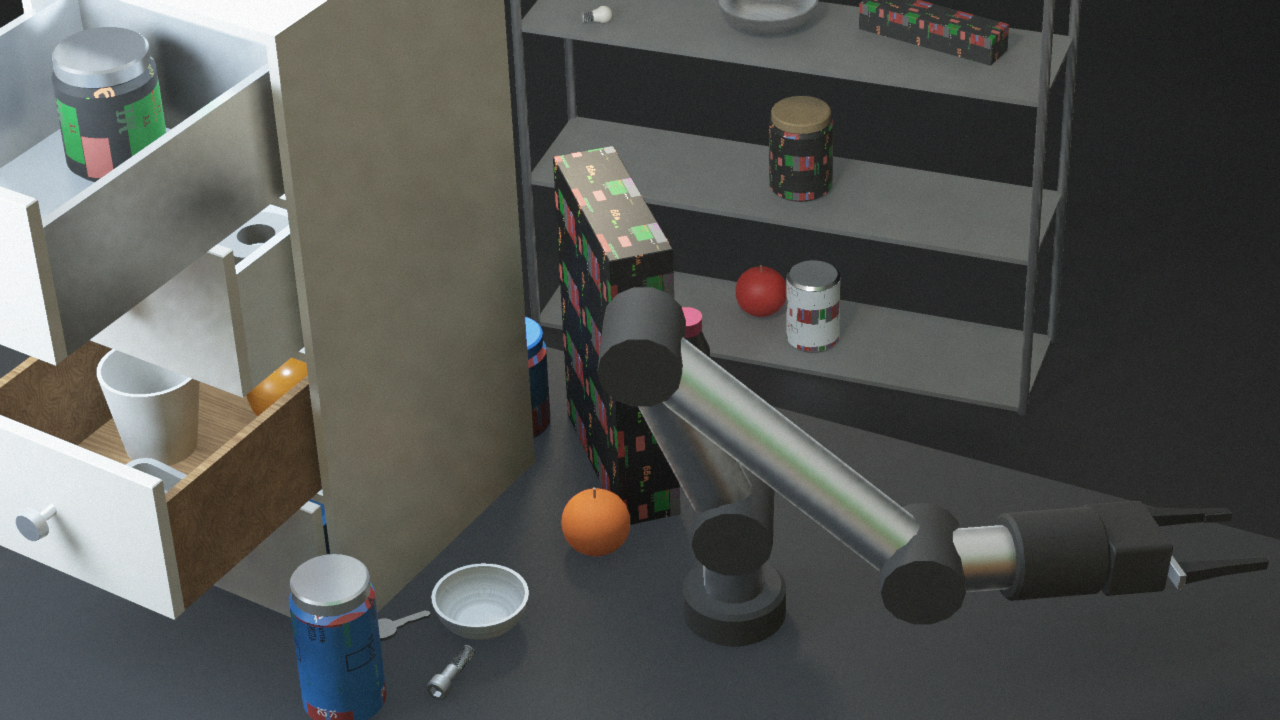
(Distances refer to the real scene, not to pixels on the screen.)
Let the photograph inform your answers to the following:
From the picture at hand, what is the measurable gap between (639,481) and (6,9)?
2498 mm

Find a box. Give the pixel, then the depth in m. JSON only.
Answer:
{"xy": [592, 275], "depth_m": 2.301}

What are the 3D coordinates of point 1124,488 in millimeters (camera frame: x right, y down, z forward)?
(628, 166, 3499)

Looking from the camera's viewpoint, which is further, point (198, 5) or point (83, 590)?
point (83, 590)

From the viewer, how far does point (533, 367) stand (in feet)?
8.033

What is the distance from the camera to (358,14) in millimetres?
2027

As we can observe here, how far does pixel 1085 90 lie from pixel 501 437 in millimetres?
2160

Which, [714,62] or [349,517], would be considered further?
[714,62]

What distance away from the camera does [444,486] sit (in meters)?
2.343

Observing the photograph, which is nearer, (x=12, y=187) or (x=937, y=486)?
(x=12, y=187)

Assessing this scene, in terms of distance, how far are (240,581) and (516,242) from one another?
1.225 feet

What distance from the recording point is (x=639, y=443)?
2344 millimetres

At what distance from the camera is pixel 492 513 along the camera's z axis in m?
2.413

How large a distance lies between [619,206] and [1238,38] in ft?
7.922

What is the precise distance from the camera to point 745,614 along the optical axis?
7.344ft

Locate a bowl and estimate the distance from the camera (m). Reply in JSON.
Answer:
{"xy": [480, 600], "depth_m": 2.307}

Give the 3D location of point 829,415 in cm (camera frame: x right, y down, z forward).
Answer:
(25.6, 7.5, 364.6)

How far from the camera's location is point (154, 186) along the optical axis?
1901 mm

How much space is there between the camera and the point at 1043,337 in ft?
12.359
